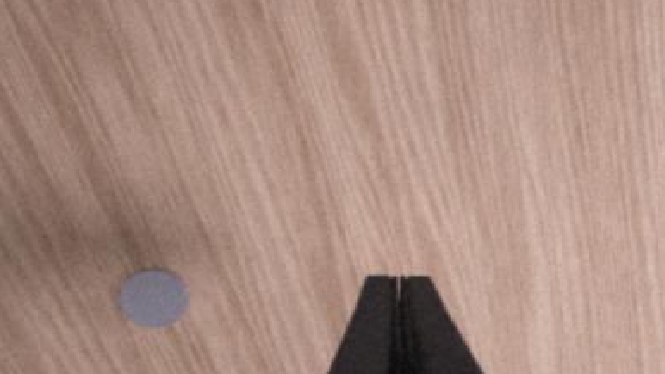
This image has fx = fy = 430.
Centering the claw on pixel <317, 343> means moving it 1.2 inches to the left and 1.6 inches down.
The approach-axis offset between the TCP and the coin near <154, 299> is 1.2 inches.
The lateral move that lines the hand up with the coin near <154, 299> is 3.3 inches to the left.
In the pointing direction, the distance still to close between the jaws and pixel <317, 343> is 1.7 inches.
